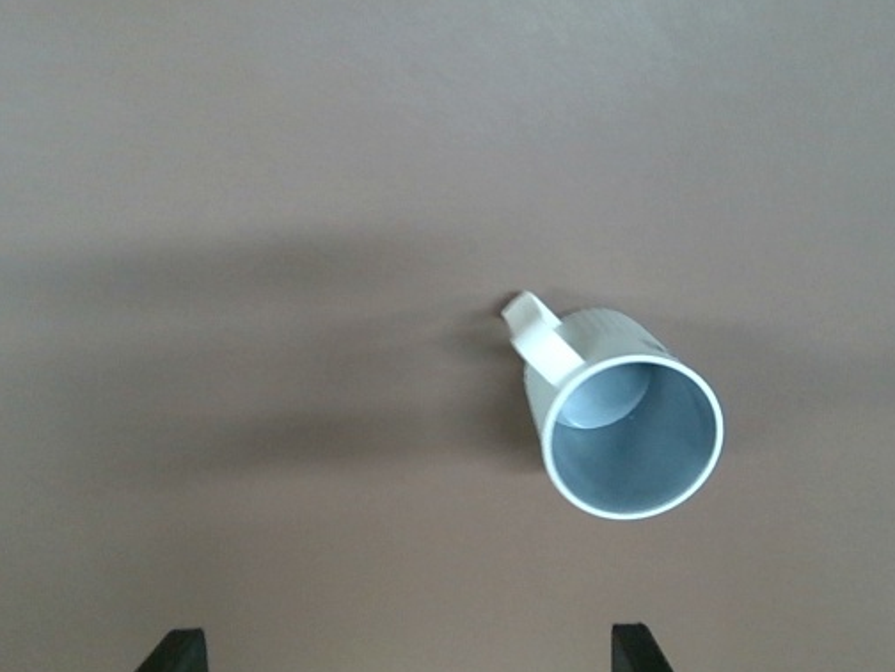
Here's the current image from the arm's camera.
The gap from the gripper tips to the cup at (627,422) is around 25.0 centimeters.
